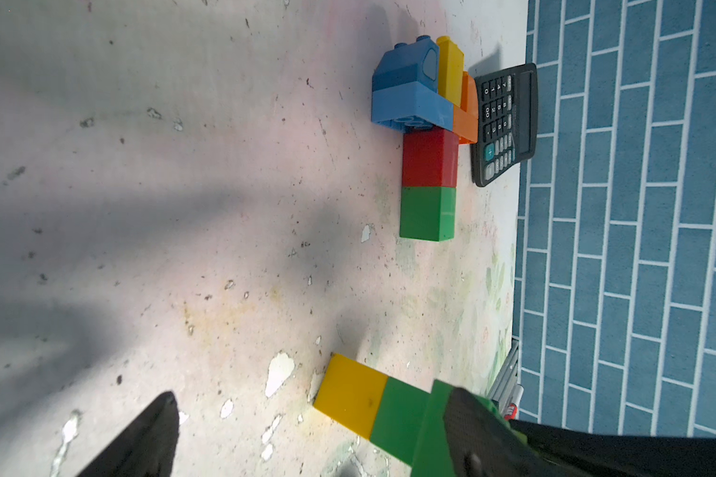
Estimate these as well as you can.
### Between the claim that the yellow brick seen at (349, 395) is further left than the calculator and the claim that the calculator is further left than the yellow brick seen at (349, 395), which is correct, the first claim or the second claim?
The first claim.

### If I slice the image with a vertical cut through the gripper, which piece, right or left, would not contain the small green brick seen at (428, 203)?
Left.

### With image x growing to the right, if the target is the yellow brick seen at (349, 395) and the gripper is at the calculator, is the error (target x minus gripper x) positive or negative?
Negative.

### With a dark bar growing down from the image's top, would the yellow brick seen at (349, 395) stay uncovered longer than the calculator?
Yes.

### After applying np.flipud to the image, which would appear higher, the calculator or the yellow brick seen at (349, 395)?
The yellow brick.

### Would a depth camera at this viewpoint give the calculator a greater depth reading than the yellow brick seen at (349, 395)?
Yes.

